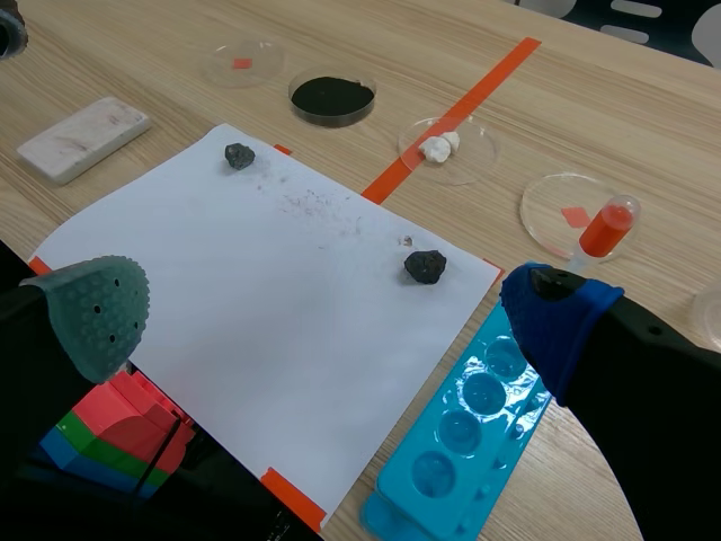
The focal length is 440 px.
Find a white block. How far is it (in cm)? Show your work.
Position in the image: (86, 138)
Edges: (36, 169), (134, 109)
Apparent span = √((134 - 36)² + (169 - 109)²) = 115 px
Actual span ≈ 10.2 cm
Depth = focal length · actual span / apparent span = 440 · 10.2 / 115 = 39.0 cm
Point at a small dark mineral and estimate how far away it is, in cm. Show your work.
Position in the image: (424, 265)
Edges: (404, 267), (445, 267)
Apparent span = 445 - 404 = 41 px
Actual span ≈ 3.0 cm
Depth = focal length · actual span / apparent span = 440 · 3.0 / 41 = 32.2 cm
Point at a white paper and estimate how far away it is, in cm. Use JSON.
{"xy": [294, 338], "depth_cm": 30.5}
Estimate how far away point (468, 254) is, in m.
0.343
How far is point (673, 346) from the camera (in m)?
0.068
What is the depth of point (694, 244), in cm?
35.1
